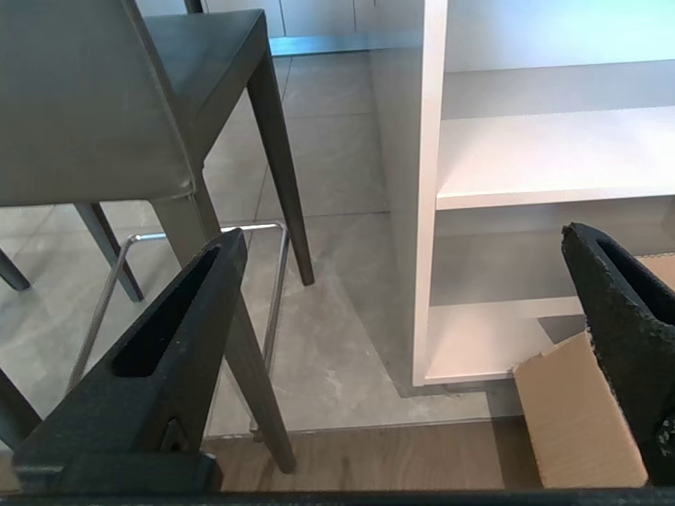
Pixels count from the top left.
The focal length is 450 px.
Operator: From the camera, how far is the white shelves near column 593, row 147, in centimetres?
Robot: About 49.7 centimetres.
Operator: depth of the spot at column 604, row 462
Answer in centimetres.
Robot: About 47.9 centimetres.
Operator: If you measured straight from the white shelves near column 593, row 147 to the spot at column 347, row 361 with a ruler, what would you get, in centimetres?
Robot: About 55.5 centimetres.
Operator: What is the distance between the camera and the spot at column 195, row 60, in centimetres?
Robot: About 49.9 centimetres.
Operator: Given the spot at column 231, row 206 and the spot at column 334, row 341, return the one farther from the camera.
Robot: The spot at column 231, row 206.
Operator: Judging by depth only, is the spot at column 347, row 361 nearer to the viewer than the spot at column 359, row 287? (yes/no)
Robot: Yes.
